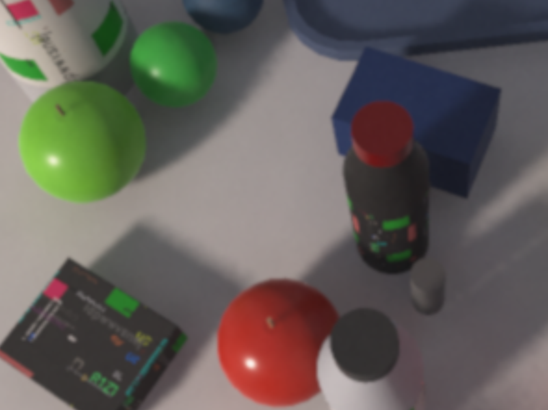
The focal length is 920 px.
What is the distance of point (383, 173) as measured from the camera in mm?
454

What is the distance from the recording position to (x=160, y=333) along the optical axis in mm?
544

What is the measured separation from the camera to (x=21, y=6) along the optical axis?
1.749ft

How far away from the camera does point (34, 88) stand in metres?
0.618
